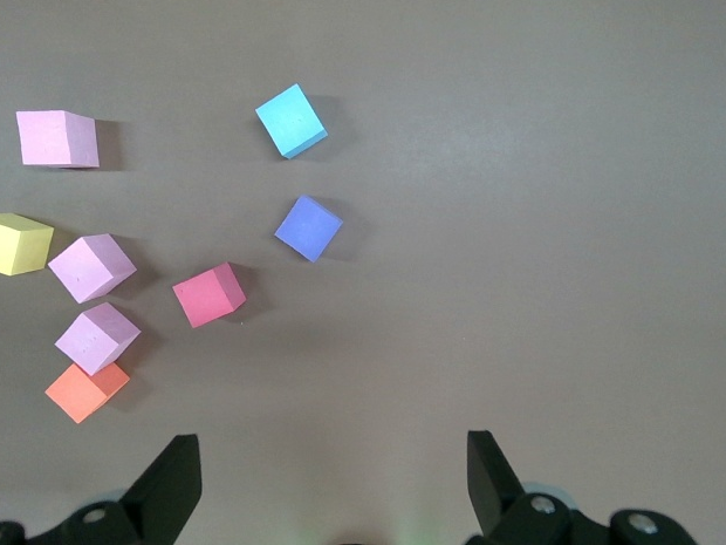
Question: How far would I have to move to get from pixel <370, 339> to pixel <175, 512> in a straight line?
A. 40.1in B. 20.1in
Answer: B

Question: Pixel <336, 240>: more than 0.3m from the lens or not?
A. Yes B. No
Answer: A

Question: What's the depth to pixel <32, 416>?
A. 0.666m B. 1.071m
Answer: A

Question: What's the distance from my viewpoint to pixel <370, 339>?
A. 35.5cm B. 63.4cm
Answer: B

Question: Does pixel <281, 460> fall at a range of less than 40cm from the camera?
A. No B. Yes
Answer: A

